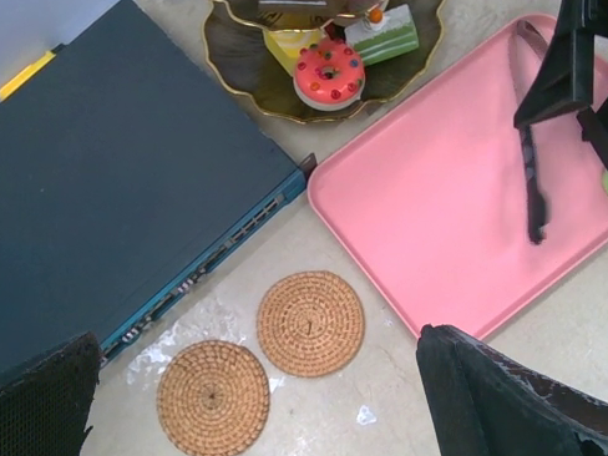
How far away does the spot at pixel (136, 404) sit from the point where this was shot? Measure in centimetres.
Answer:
49.8 centimetres.
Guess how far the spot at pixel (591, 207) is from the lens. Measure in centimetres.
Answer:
48.8 centimetres.
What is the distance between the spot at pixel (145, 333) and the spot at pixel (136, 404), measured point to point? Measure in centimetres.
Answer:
6.7 centimetres.
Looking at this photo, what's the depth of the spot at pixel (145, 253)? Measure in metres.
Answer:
0.494 metres.
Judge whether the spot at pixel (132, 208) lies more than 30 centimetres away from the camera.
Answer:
Yes.
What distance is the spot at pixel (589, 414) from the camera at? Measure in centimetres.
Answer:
8.2 centimetres.
